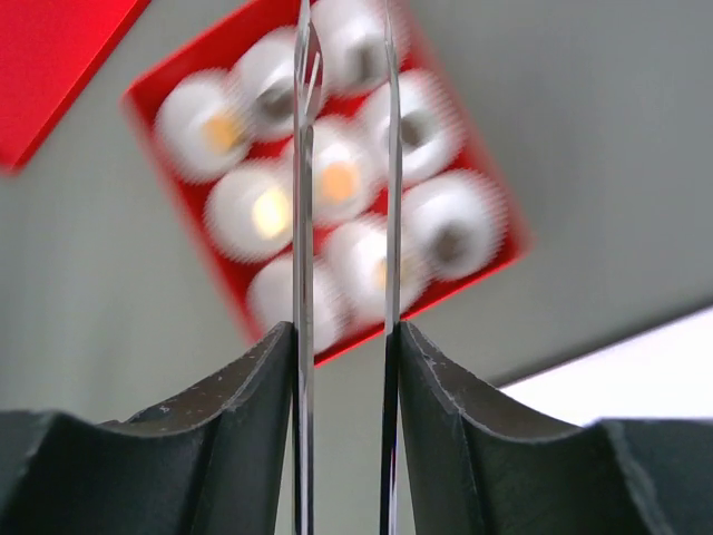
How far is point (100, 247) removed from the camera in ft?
1.28

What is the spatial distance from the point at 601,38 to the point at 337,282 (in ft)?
0.90

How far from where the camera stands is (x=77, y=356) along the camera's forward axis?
39.8 cm

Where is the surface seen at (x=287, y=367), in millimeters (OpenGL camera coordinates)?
(-19, -26, -120)

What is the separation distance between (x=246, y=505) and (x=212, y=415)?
0.02 meters

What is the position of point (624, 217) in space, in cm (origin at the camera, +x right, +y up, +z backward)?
(20.5, 4.1, -33.0)

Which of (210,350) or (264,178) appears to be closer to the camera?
(264,178)

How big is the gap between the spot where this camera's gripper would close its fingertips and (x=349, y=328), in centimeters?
19.0

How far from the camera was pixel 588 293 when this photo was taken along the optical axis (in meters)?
0.34

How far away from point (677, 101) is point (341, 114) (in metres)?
0.25

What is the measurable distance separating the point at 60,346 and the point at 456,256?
1.199 feet

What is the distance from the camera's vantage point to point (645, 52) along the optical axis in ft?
1.06

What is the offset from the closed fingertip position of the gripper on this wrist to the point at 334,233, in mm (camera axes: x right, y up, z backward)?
(-13, 49, -186)

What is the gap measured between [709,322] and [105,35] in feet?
1.80

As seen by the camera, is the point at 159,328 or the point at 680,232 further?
the point at 159,328

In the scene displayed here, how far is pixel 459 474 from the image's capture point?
63 millimetres

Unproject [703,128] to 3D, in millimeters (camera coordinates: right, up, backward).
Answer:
(258, 106, -321)

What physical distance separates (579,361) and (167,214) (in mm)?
362

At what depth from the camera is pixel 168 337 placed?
385mm

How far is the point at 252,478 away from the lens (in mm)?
82

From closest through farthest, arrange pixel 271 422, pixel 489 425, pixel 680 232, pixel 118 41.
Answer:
pixel 489 425 → pixel 271 422 → pixel 680 232 → pixel 118 41

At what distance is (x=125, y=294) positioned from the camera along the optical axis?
0.39 m

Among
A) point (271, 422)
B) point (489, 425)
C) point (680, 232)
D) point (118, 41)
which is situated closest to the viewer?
point (489, 425)

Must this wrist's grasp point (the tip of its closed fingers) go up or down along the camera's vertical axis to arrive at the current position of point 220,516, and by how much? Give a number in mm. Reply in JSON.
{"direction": "down", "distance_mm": 18}

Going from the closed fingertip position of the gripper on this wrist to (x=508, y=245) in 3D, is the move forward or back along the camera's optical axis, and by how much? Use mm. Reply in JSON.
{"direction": "forward", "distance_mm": 157}

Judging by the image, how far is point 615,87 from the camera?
0.33m

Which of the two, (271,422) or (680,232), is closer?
(271,422)
